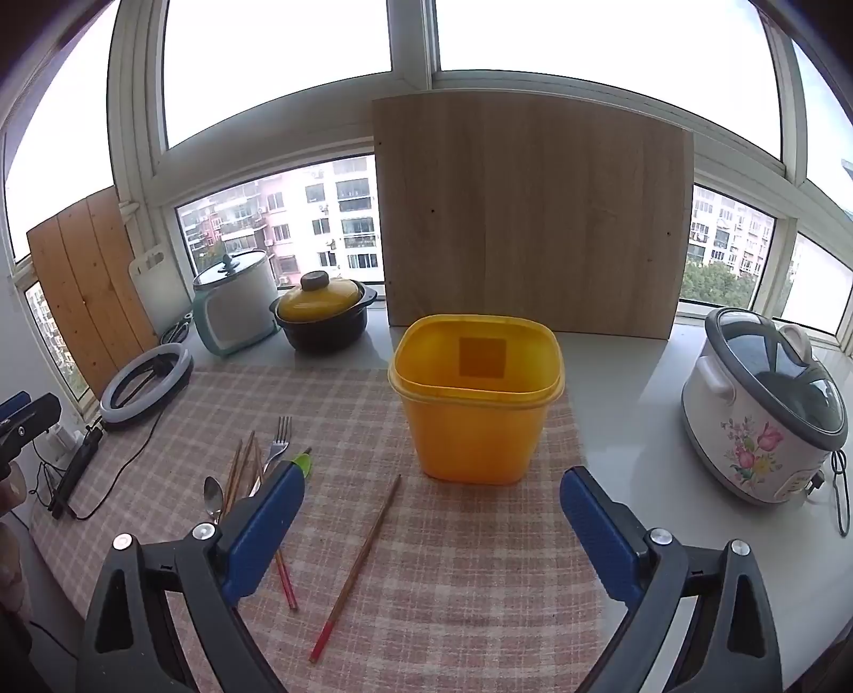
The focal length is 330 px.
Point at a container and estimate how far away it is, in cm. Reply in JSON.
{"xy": [490, 400], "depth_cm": 23.6}
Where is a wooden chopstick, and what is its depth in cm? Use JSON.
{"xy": [377, 525], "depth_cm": 30.0}
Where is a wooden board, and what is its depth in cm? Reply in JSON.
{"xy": [549, 210], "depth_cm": 45.3}
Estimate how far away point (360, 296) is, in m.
0.545
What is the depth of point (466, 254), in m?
0.514
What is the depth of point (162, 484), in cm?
32.6
